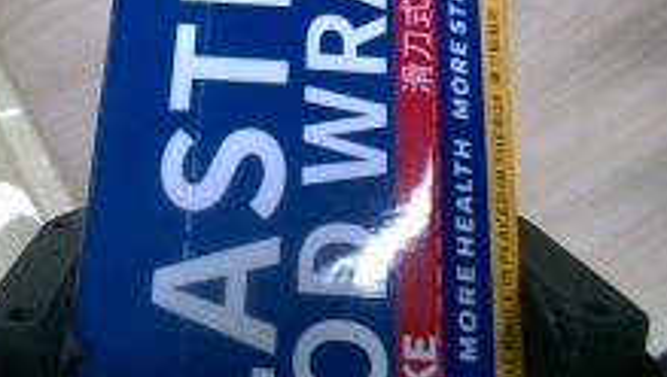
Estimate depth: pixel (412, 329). Roughly 8.2 centimeters.
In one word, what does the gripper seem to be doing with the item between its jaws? Holding
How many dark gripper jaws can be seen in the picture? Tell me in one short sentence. There are two dark gripper jaws in view.
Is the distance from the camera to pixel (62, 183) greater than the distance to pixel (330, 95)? Yes.
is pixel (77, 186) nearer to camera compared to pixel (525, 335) No.
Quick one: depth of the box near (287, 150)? Roughly 8.6 centimeters.
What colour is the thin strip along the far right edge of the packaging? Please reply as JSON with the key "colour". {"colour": "yellow"}
